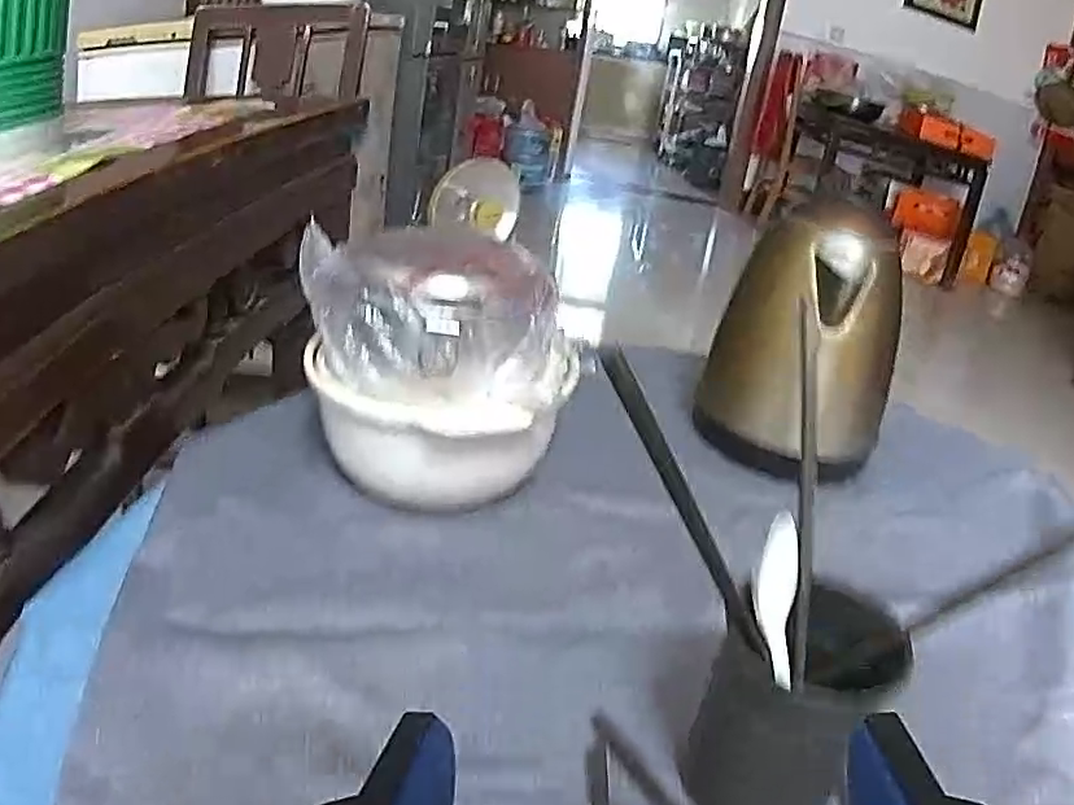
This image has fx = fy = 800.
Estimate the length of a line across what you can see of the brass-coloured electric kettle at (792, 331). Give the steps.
Actual size ~ 13.2 cm
Edges: (725, 313), (894, 359)
Size in the image = sqrt((894 - 725)**2 + (359 - 313)**2) = 175 px
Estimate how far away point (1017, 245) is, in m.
4.08
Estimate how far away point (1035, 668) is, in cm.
46.5
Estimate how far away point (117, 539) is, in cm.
40.1
